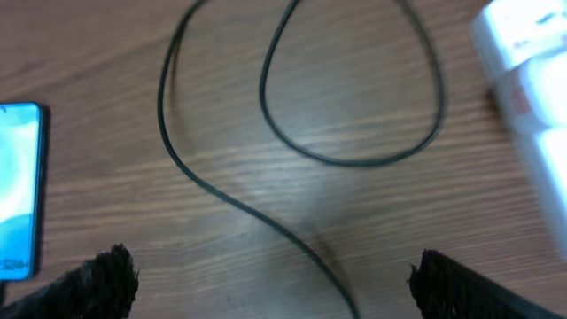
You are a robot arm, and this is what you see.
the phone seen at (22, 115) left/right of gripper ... left
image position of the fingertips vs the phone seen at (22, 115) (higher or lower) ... lower
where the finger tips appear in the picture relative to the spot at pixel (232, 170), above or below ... below
